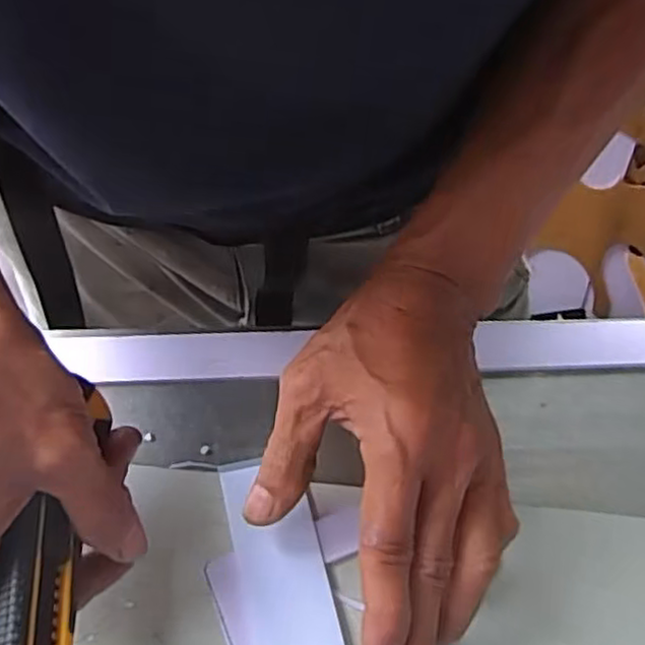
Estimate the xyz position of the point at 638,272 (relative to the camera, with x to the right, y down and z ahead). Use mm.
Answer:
(529, -82, 1230)

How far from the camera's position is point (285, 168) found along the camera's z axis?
287mm

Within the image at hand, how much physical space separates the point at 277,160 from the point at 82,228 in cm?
16.7

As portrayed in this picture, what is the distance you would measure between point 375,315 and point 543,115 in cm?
10.5

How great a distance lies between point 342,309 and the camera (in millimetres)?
308

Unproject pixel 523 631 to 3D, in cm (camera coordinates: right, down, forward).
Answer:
(8.8, 13.5, 30.7)

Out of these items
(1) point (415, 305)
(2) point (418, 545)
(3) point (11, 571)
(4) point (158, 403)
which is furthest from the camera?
(4) point (158, 403)

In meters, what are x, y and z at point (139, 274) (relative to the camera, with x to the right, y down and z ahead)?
(-0.115, -0.030, 0.441)

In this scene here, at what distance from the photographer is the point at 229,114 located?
0.867 ft

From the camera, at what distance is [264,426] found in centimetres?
36.3

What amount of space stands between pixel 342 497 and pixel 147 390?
0.118 m

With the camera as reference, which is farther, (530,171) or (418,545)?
(530,171)

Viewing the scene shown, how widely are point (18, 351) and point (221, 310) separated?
0.226 meters

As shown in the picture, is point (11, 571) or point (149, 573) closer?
point (11, 571)

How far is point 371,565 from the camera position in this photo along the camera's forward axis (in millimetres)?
259

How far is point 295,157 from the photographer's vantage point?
28.4cm

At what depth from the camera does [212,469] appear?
341mm

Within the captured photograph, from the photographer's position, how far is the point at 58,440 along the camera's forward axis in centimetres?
24.4

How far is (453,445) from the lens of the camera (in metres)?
0.269

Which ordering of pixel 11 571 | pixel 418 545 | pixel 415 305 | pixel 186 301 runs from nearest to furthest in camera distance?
pixel 11 571
pixel 418 545
pixel 415 305
pixel 186 301

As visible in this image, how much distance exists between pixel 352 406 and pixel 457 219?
0.307 feet

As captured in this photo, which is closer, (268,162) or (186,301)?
(268,162)

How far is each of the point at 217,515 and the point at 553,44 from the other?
0.246 metres
